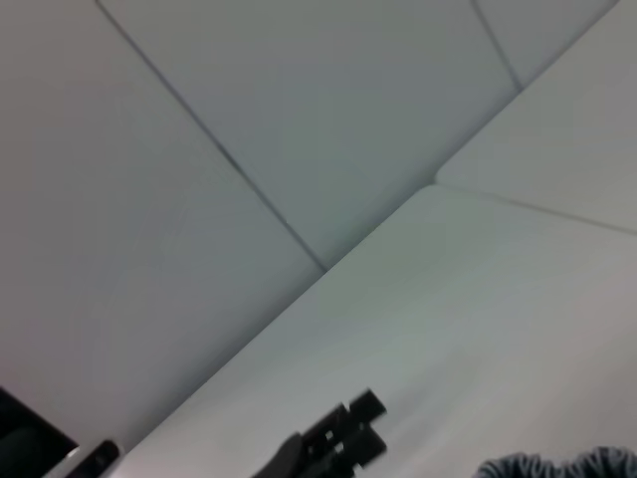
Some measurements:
What distance is point [65, 190] from the camera at? about 68.7 cm
What distance separates point [359, 338] from the camera? about 66.6 cm
If I drew a straight line from point [65, 190] to point [44, 119], how long would it be? about 8.1 cm
200 cm: is point [227, 123] farther than that from the camera? Reply YES or NO. NO
Less than 30 cm between the lens and point [392, 321]? Reply YES or NO. NO
I'm checking: point [201, 34] further than 30 cm from the camera? Reply YES or NO. YES
From where this photo was taken, how far away is point [116, 282]? about 73.9 cm
